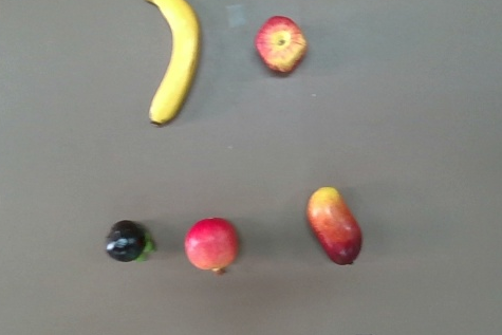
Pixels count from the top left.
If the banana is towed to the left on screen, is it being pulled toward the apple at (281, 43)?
No.
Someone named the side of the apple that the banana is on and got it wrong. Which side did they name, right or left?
Right.
